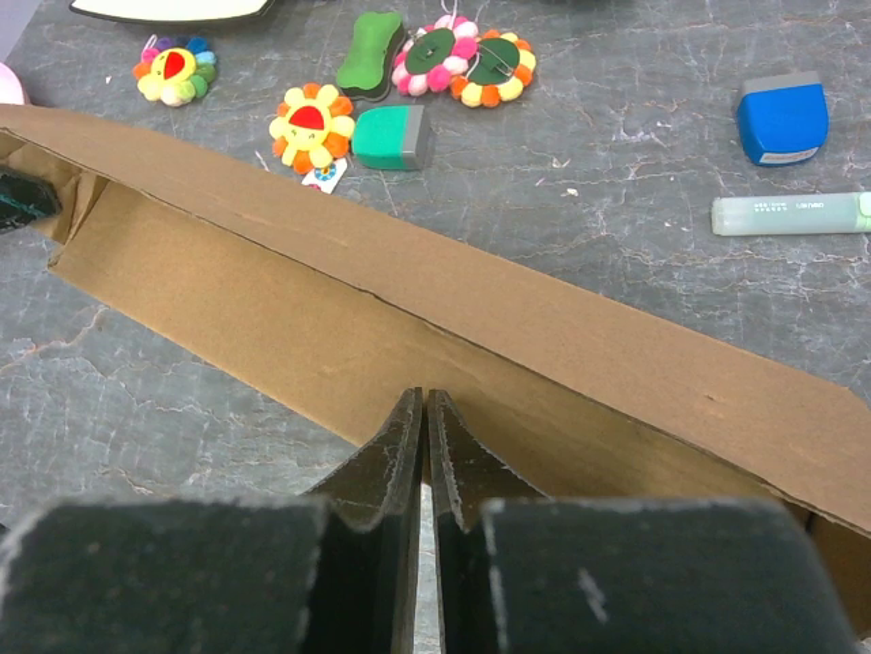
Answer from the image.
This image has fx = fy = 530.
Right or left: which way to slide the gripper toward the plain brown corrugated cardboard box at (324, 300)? Left
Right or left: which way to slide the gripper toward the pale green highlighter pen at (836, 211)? Right
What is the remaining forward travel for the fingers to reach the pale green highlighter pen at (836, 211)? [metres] Approximately 0.161 m
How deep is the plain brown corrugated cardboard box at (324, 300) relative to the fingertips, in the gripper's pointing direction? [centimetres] Approximately 3.4 cm
